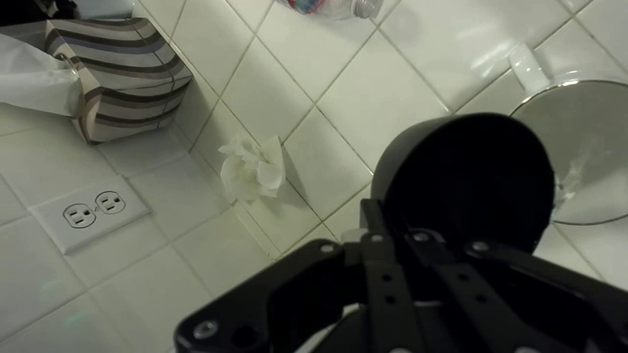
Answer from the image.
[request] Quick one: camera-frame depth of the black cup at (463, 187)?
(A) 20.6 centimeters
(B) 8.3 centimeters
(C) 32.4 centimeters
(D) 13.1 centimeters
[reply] A
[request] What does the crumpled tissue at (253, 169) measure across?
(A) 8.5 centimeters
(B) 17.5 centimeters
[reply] A
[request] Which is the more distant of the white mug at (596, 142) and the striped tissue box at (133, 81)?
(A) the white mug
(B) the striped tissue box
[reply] B
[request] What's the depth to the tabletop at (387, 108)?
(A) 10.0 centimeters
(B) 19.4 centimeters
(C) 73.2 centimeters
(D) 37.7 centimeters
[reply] D
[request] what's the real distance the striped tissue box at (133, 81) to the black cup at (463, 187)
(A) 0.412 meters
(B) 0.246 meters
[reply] A
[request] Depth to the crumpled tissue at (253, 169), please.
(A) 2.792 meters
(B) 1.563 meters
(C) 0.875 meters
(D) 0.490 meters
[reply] D
